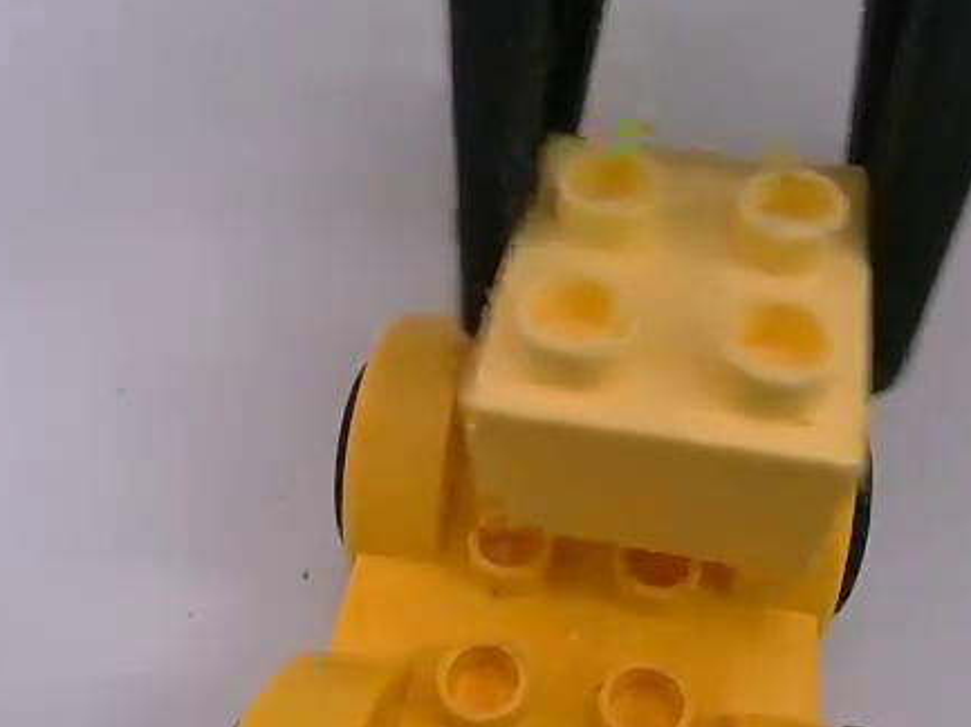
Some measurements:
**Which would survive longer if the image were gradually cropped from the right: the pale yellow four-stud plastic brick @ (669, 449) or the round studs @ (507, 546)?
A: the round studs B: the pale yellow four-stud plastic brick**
A

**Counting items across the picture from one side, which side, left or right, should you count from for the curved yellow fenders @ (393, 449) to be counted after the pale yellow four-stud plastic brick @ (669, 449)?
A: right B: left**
A

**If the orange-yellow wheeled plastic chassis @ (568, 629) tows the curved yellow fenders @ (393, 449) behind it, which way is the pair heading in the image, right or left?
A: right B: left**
A

